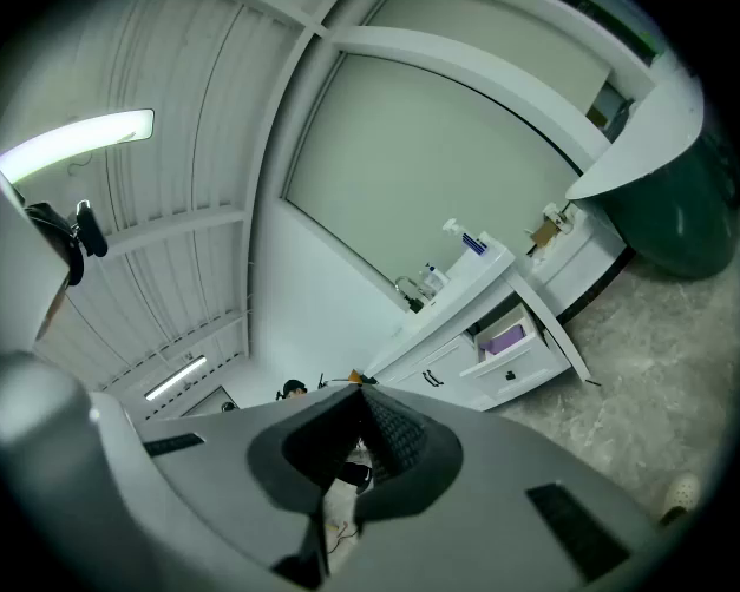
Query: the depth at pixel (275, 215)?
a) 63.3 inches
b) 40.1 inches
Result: a
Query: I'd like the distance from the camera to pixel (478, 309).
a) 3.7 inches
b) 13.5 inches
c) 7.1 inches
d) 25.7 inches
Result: d
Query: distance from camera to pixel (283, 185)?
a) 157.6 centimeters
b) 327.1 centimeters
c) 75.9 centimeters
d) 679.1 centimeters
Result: a
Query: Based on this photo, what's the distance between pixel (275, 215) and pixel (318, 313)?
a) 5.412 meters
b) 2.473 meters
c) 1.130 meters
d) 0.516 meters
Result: c
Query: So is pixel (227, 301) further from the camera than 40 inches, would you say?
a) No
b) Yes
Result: b
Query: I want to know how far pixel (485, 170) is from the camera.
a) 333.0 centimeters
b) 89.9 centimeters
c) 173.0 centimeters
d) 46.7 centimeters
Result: b
